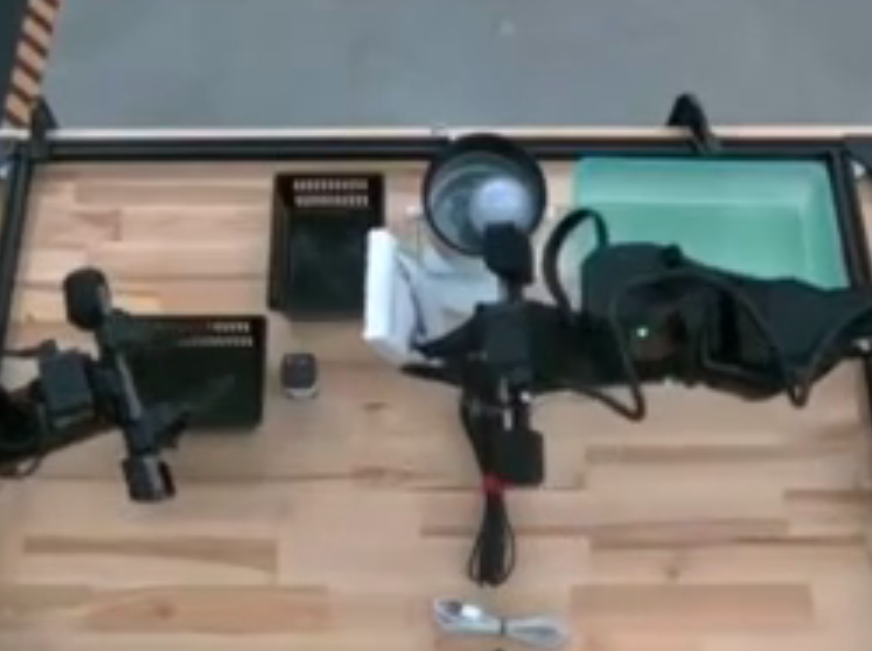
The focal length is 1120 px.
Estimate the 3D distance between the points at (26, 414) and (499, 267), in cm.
37.4
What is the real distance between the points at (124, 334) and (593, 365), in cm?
35.3
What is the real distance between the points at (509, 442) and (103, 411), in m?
0.31
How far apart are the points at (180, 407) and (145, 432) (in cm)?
3.3
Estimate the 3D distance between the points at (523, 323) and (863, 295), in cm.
21.9
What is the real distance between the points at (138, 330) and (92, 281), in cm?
5.1
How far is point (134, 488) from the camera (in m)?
0.82
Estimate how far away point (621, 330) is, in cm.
70.2
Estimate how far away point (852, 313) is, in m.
0.72
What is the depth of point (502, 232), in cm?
79.4
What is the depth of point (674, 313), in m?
0.69
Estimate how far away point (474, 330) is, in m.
0.79
